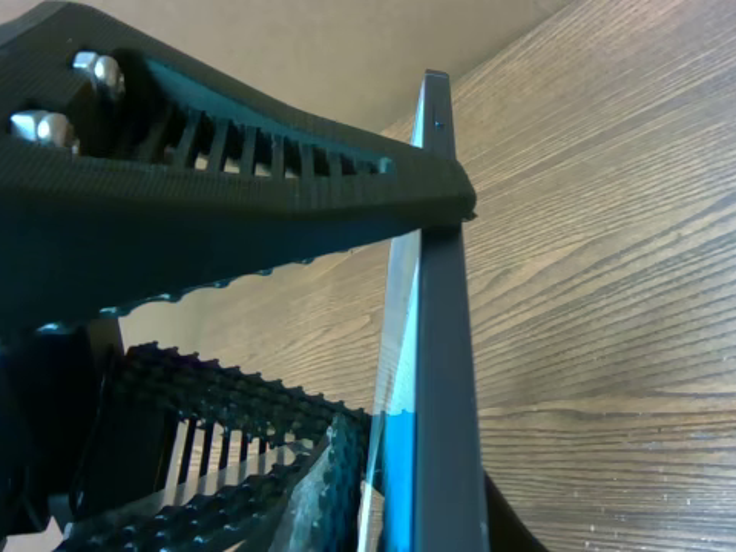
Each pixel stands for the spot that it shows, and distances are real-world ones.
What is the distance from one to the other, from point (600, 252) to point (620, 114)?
0.389 ft

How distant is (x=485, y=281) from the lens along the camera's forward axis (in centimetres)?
44.9

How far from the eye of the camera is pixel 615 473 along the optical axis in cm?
31.6

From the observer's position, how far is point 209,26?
0.544m

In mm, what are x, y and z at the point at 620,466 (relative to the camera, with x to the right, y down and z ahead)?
(166, 126, 315)

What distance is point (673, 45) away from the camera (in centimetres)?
36.9

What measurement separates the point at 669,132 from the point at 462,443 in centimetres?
38.1

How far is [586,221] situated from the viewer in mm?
386

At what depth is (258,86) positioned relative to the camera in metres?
0.620

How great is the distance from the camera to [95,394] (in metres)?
0.137

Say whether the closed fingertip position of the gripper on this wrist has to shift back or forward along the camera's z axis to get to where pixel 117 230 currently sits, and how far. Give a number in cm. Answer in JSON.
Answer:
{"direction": "back", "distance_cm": 2.9}

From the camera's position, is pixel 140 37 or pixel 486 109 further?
pixel 486 109

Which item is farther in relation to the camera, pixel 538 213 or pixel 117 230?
pixel 538 213

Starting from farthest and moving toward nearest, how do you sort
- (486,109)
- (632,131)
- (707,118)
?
(486,109)
(632,131)
(707,118)

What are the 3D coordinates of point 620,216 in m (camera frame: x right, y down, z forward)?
(0.192, -0.045, 0.364)

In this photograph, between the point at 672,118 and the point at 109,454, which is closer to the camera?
the point at 109,454

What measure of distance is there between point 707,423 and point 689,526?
0.060 metres

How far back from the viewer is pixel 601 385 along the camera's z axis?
0.339 meters

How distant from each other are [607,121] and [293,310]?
0.460m

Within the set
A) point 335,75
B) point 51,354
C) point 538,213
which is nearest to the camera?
point 51,354

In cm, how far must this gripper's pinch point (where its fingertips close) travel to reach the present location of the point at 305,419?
5.9

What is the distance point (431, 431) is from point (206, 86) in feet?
0.225

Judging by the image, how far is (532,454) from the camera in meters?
0.365

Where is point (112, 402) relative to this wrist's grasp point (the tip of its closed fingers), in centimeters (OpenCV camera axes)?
(-7.8, 0.1, 4.9)

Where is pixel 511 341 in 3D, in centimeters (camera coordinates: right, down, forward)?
(12.0, 5.4, 40.9)

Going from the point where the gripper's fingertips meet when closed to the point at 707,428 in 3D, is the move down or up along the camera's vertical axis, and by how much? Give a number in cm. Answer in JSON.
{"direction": "down", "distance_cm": 5.7}

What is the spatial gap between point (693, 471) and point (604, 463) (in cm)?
5.5
